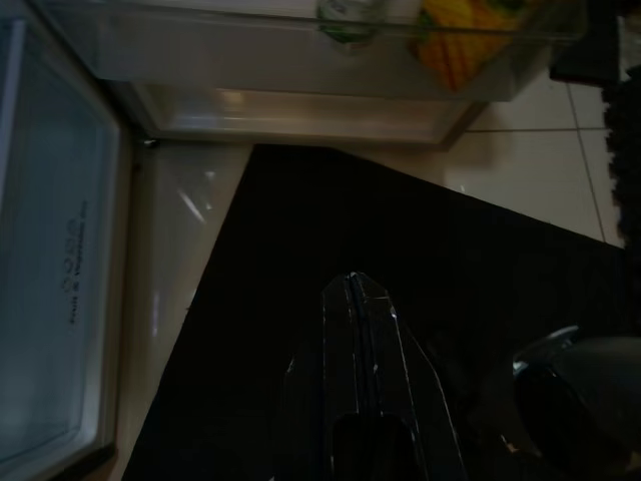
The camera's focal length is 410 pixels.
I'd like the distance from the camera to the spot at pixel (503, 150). 29.7 in or so.
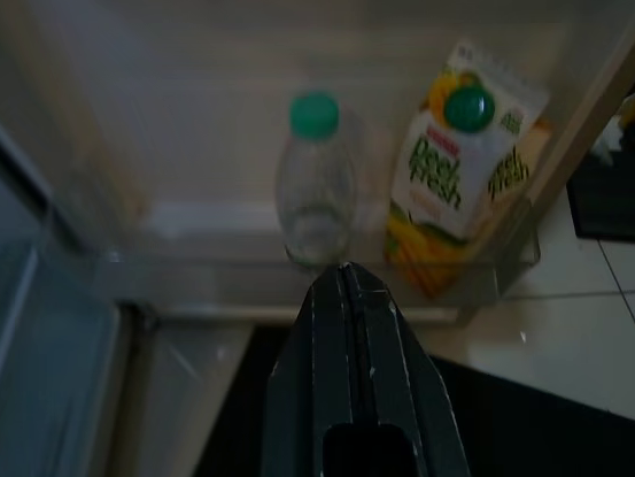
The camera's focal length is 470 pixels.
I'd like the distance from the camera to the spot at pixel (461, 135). 11.8 in or so.
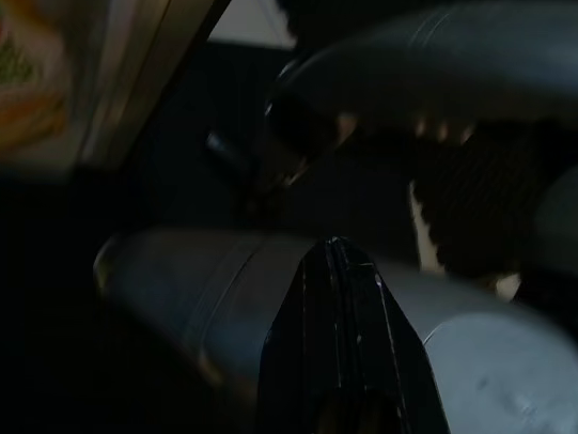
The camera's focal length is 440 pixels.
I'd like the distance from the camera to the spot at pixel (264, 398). 3.0 in or so.
